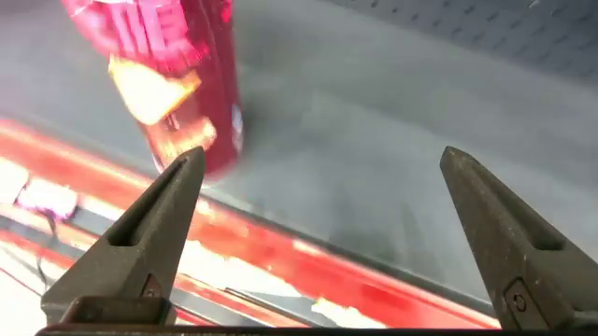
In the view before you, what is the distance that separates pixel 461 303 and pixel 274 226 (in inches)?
5.43

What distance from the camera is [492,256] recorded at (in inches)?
3.76

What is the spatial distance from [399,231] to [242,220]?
116mm

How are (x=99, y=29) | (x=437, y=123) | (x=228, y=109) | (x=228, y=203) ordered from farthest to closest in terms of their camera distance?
(x=437, y=123) → (x=228, y=203) → (x=228, y=109) → (x=99, y=29)

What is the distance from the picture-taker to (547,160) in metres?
0.295

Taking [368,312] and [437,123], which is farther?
[437,123]

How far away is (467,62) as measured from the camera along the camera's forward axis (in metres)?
0.359

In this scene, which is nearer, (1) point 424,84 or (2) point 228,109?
(2) point 228,109

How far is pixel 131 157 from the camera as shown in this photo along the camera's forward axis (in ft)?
0.776

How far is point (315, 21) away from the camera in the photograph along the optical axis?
35.5 cm

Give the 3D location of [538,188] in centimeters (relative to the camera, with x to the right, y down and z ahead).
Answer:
(21.7, 1.8, 27.4)

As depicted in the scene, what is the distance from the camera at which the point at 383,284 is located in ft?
0.690

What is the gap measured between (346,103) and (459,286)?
0.591ft

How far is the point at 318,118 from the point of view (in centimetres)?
28.1

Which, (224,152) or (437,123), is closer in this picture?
(224,152)

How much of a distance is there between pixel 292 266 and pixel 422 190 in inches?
4.81

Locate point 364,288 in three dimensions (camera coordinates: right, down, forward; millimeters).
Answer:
(48, 85, 217)

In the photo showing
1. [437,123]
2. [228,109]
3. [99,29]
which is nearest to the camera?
[99,29]

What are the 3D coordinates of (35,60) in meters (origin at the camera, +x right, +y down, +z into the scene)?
(-0.237, -0.099, 0.281)

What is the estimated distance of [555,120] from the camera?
12.90 inches

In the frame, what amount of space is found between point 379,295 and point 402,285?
0.018 m

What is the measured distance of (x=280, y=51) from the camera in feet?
1.065

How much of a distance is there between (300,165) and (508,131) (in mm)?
224
